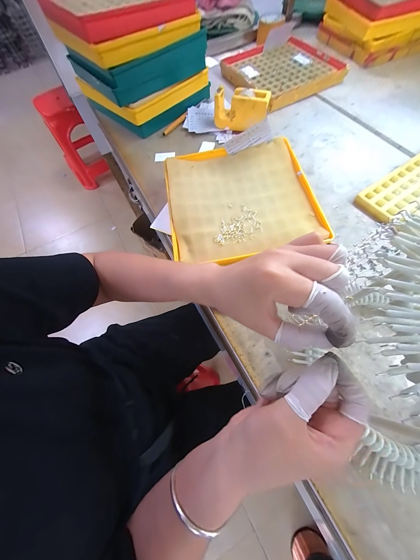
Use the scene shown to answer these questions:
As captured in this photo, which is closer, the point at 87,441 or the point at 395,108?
the point at 87,441

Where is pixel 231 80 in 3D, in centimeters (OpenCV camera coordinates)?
(6.9, -63.6, 63.7)

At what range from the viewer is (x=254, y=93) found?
1.522 ft

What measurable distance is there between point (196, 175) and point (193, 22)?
1.255 ft

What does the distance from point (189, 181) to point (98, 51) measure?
0.307m

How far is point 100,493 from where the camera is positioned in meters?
0.204

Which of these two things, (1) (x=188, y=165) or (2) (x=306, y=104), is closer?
(1) (x=188, y=165)

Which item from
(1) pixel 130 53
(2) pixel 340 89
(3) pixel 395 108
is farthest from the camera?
(2) pixel 340 89

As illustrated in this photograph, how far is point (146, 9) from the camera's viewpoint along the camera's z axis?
0.410 m

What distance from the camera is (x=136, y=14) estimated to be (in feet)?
1.324

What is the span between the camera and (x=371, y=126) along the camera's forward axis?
526 millimetres

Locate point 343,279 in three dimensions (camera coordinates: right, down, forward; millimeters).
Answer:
(86, -1, 128)

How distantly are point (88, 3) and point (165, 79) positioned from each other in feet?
0.809

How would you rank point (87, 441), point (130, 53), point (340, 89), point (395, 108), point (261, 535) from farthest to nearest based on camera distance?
point (261, 535) → point (340, 89) → point (395, 108) → point (130, 53) → point (87, 441)

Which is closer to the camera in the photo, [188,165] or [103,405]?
[103,405]

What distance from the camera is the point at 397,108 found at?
0.542 m

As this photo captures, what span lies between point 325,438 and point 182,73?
736 millimetres

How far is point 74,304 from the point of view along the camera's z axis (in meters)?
0.240

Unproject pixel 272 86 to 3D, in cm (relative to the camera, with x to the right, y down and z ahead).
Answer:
(18.4, -56.8, 58.6)

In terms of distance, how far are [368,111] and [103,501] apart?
0.942 meters

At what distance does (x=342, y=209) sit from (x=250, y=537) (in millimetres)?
1141

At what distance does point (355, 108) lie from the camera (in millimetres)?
554

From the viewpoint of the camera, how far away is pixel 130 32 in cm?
41.5
